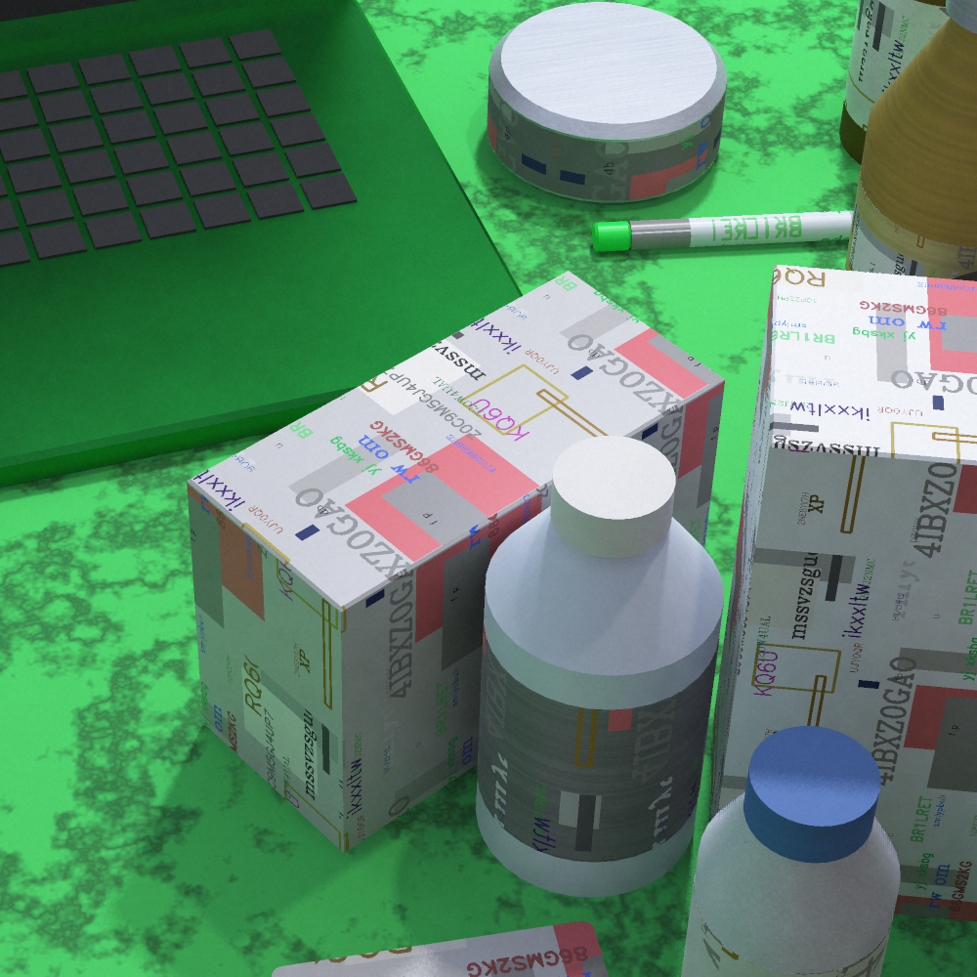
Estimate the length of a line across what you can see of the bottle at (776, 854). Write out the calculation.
Actual size: about 4.7 cm
Edge pixels: (699, 844), (899, 871)
Size in the image = sqrt((899 - 699)^2 + (871 - 844)^2) = 202 px
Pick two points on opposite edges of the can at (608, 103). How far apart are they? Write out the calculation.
Actual size: about 8.3 cm
Edge pixels: (487, 99), (723, 107)
Size in the image = sqrt((723 - 487)^2 + (107 - 99)^2) = 236 px
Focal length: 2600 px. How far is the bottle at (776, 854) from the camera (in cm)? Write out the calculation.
Distance = focal length * actual size / size in the image = 2600 * 4.7 / 202 = 60.5 cm
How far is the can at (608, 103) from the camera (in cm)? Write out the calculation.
Distance = focal length * actual size / size in the image = 2600 * 8.3 / 236 = 91.4 cm
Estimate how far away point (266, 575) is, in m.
0.662
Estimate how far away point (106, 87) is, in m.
0.942
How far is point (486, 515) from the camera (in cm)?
66.5
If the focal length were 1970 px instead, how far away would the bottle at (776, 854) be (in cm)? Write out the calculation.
Distance = focal length * actual size / size in the image = 1970 * 4.7 / 202 = 45.8 cm
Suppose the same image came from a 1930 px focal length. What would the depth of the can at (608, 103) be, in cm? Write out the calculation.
Distance = focal length * actual size / size in the image = 1930 * 8.3 / 236 = 67.9 cm
